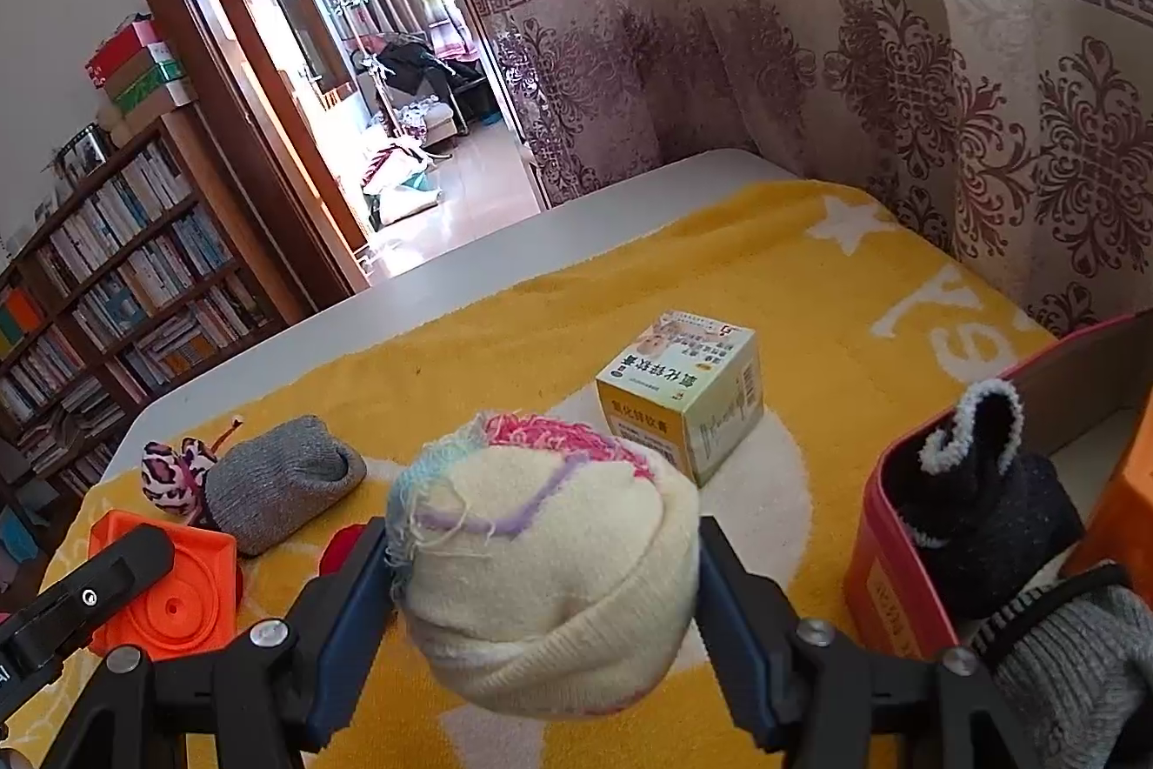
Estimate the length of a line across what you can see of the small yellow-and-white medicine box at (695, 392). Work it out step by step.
Real span ~ 5.9 cm
Edge pixels: (634, 342), (744, 433)
Span in the image = sqrt((744 - 634)**2 + (433 - 342)**2) = 143 px
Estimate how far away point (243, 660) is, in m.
0.065
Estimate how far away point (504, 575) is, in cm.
9.0
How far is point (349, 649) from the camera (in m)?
0.080
